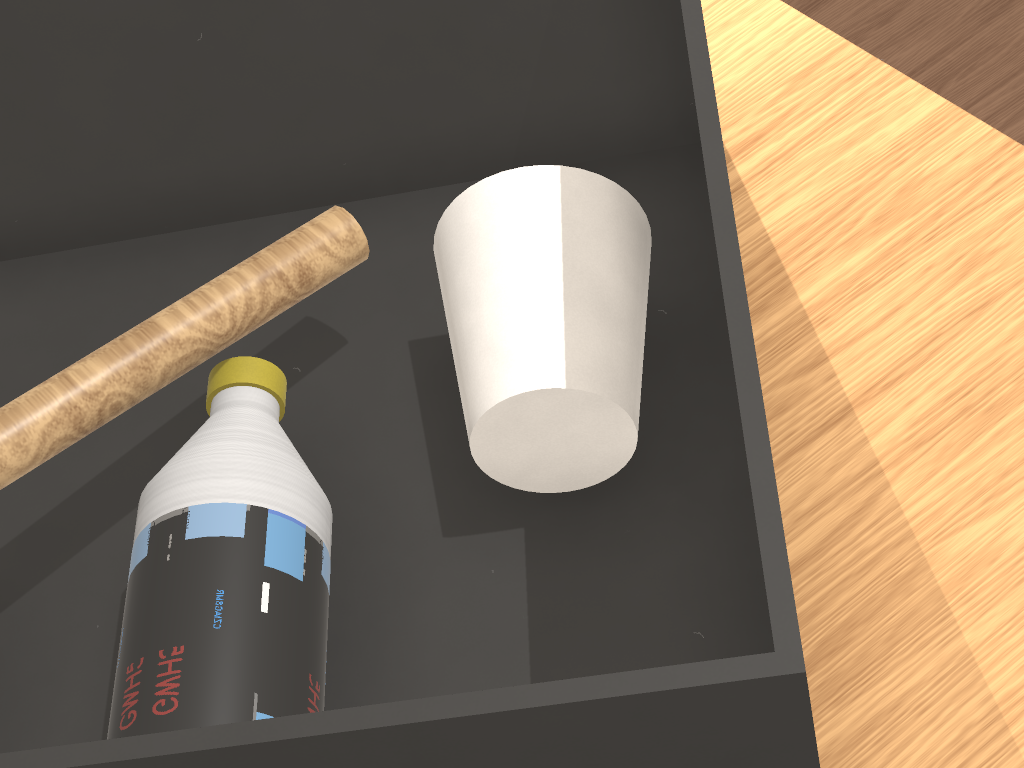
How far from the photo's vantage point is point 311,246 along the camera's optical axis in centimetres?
68.1

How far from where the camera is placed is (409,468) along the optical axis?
689mm

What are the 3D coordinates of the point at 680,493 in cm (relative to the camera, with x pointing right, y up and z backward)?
(6.2, -4.0, -65.6)

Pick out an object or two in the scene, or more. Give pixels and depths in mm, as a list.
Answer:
- bottle (227, 572): 589 mm

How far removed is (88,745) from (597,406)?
0.275 m

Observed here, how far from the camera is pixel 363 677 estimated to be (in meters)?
0.633

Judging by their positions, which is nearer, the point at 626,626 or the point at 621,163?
the point at 626,626

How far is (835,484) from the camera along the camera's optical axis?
0.648 metres

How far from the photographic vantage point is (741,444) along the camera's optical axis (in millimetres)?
664

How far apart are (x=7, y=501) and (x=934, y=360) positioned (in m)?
0.371

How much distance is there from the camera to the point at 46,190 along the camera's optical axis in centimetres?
78.3

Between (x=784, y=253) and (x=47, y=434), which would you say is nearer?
(x=47, y=434)

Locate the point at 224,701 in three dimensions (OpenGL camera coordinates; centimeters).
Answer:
(-9.0, -9.9, -55.7)

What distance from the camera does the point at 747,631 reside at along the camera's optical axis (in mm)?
613

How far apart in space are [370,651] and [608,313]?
0.148 meters

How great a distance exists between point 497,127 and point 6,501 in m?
0.257

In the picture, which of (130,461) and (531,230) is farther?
(130,461)

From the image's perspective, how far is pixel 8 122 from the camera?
0.753 metres
